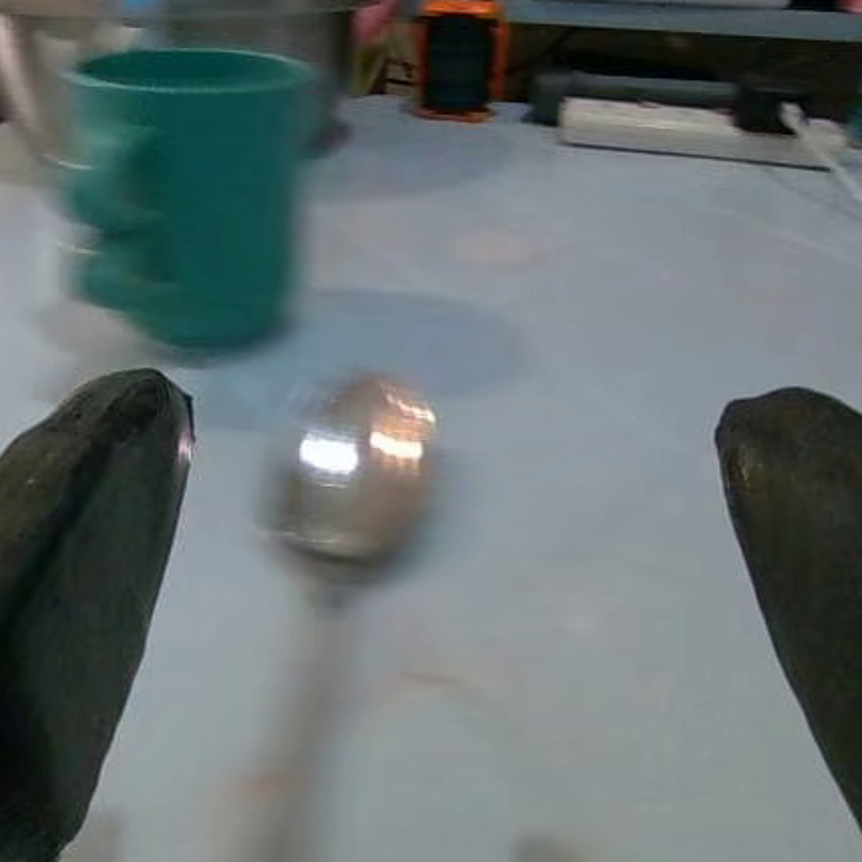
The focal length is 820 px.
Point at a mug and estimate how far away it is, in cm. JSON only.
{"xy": [159, 264], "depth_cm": 25.0}
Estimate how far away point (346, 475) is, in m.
0.210
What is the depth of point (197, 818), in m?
0.147
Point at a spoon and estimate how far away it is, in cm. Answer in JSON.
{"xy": [350, 499], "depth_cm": 20.6}
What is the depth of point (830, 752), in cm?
7.6
